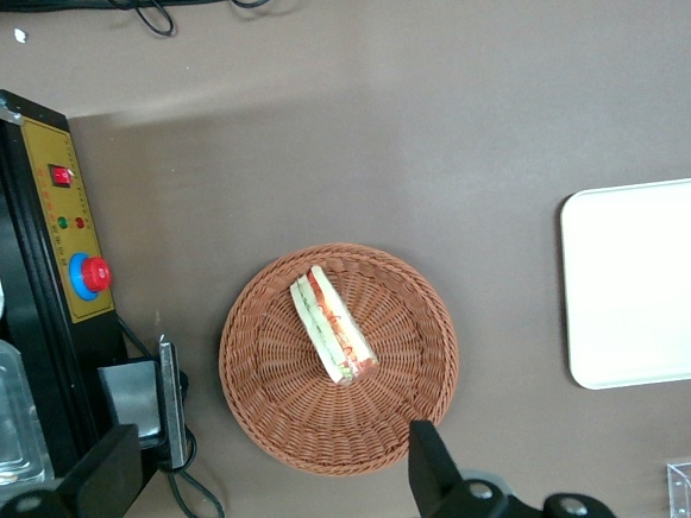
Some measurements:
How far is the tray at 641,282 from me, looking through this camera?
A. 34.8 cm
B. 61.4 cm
B. 61.4 cm
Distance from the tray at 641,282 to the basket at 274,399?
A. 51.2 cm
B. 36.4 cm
A. 51.2 cm
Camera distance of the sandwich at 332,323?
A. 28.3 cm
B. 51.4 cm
B. 51.4 cm
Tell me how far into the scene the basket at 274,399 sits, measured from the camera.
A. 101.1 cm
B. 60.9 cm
B. 60.9 cm
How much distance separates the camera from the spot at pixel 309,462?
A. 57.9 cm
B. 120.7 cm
A. 57.9 cm
